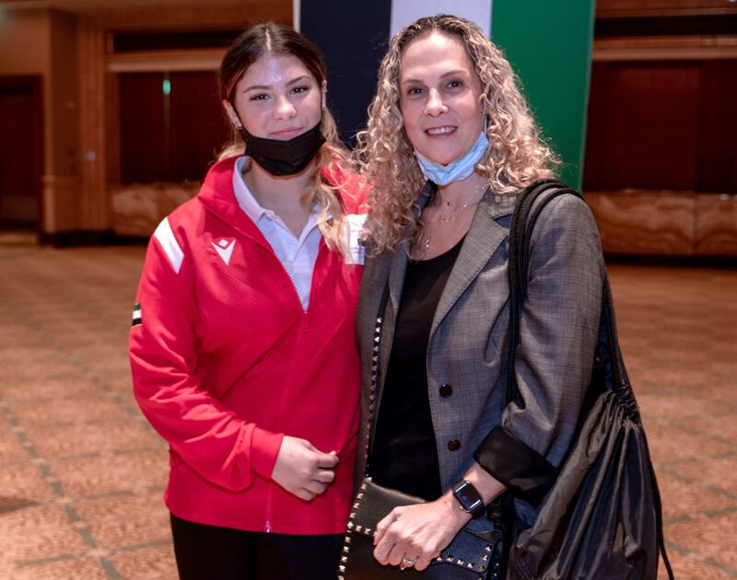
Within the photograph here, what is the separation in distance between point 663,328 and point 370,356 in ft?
22.8

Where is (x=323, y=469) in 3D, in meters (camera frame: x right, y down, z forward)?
(-0.09, 0.37, 1.75)

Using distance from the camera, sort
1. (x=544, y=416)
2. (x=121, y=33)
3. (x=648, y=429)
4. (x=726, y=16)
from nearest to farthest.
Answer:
(x=544, y=416) < (x=648, y=429) < (x=726, y=16) < (x=121, y=33)

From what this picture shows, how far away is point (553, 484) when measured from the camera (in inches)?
58.0

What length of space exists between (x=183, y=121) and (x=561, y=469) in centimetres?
1483

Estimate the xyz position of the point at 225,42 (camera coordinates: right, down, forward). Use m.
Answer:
(-2.50, -4.32, 14.60)

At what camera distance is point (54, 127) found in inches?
587

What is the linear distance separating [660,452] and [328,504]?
3.24 m

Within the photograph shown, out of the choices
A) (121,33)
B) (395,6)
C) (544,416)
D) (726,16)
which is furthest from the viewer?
(121,33)

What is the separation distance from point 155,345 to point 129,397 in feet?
13.3

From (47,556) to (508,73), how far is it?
2.69 metres

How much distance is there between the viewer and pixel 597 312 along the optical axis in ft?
4.83

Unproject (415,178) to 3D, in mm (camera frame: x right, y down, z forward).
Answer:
(101, -243, 1815)

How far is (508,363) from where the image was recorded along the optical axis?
154 centimetres

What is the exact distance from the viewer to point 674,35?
1248cm

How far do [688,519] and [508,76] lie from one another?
2.74 meters

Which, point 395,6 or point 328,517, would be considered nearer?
point 328,517

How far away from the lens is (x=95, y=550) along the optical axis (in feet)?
11.0

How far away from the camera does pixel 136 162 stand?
15773 mm

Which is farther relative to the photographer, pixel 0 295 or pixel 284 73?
pixel 0 295

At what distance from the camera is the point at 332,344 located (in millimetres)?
1799

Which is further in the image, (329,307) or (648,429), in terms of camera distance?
(648,429)

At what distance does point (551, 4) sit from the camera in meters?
2.32
